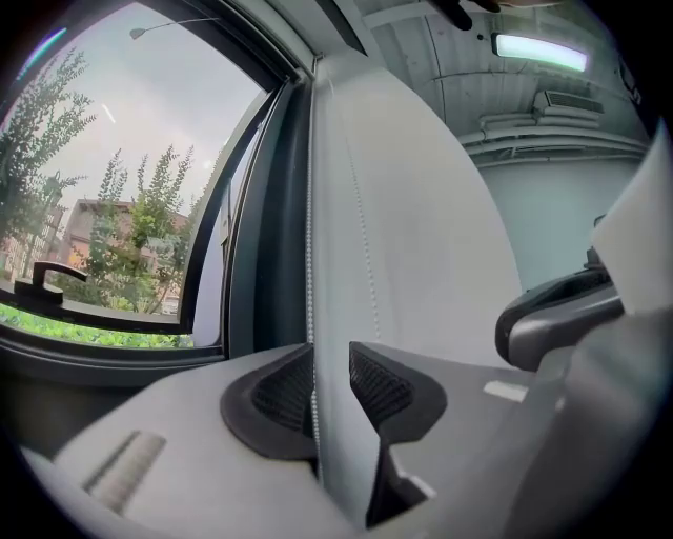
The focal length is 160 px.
* **depth of the spot at (469, 188):** 12.3 cm.
* **depth of the spot at (381, 284):** 15.9 cm.
* **depth of the spot at (352, 293):** 17.3 cm.
* **depth of the spot at (459, 195):** 12.9 cm.
* **depth of the spot at (259, 307):** 18.4 cm.
* **depth of the spot at (281, 183):** 22.2 cm.
* **spatial distance the spot at (253, 299) to the spot at (459, 195):** 25.3 cm.
* **the spot at (253, 299) z distance from camera:** 17.5 cm.
